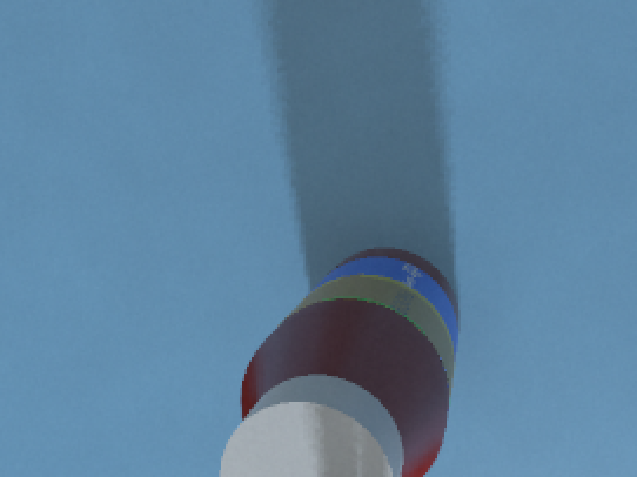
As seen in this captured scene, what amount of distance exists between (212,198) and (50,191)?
52 mm

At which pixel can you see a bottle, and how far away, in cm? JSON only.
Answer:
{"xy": [344, 407], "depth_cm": 12.3}

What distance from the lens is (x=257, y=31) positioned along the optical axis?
8.63 inches

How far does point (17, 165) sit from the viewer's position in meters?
0.242

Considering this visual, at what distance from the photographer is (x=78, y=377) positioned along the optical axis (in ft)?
0.821

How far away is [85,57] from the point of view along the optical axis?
0.231 m

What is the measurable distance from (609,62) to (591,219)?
41mm

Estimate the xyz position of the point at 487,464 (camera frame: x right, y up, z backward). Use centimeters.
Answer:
(5.2, -6.9, -22.5)

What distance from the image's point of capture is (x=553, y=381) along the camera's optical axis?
0.712 ft

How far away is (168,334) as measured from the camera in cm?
24.1

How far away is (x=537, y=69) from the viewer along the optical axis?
8.05 inches

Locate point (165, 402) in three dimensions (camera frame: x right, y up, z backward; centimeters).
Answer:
(-4.9, -5.3, -24.5)

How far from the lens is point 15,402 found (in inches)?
10.13
